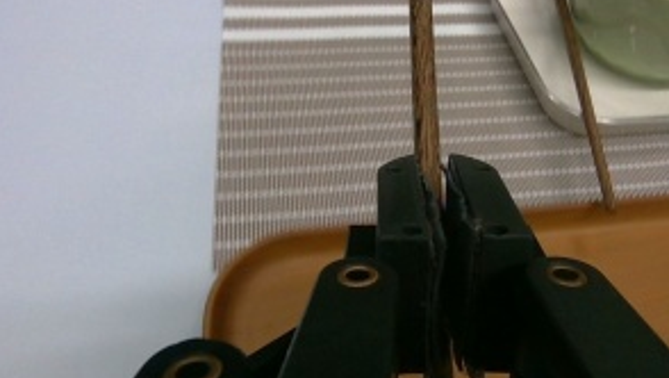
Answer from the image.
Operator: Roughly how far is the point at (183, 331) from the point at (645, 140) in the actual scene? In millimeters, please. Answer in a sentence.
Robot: My estimate is 246 mm.
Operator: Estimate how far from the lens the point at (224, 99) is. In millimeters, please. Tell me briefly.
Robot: Depth: 267 mm.
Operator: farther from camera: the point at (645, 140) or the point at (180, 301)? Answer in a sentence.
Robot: My answer is the point at (645, 140).
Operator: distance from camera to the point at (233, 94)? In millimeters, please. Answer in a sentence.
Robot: It's 270 mm away.
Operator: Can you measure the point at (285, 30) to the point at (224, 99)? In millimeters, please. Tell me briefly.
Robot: 67 mm
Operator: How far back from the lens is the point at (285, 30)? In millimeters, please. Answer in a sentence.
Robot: That's 304 mm.
